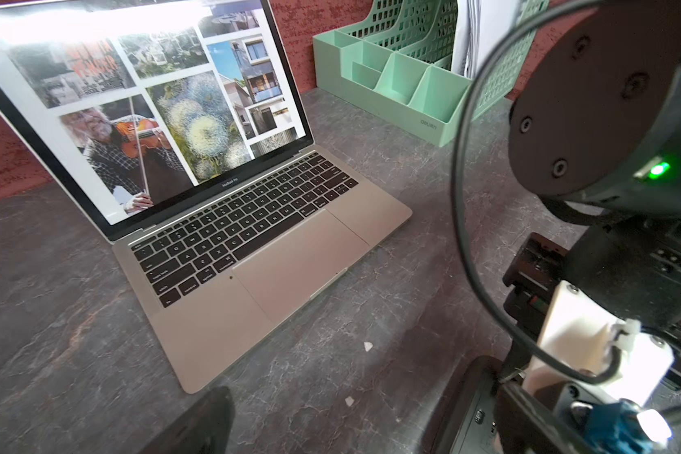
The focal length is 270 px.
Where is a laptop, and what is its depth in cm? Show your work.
Position in the image: (148, 95)
Opposite edges: (78, 206), (288, 64)
Size in pixels = √((288 − 78)² + (206 − 64)²) = 254 px
Real size ≈ 30.7 cm
Distance from the camera = focal length × real size / size in pixels = 270 × 30.7 / 254 = 32.6 cm
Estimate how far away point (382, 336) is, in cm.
27.4
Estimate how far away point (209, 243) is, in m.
0.33
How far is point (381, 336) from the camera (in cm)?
27.5
